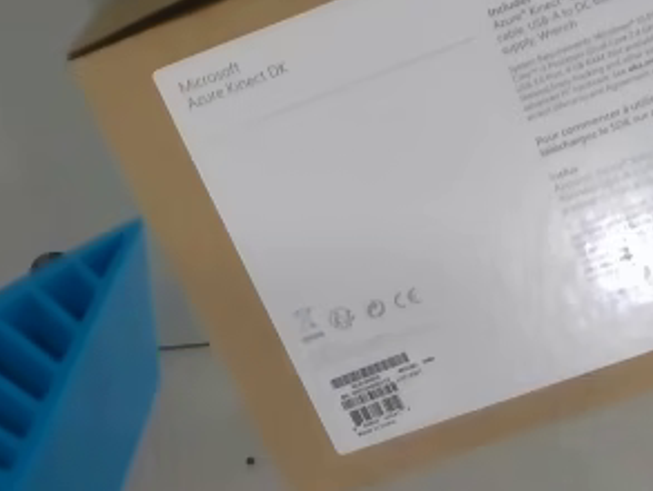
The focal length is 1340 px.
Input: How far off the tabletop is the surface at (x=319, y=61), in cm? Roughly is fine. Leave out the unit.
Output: 6
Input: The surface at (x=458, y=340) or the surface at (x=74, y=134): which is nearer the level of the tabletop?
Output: surface at (x=74, y=134)
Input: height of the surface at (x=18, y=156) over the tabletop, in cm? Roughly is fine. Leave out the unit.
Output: 0
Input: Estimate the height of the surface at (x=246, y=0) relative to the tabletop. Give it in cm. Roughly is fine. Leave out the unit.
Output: 6
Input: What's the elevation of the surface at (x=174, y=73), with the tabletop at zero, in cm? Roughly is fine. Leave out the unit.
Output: 6
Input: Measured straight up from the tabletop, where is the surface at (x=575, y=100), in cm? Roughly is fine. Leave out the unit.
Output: 6
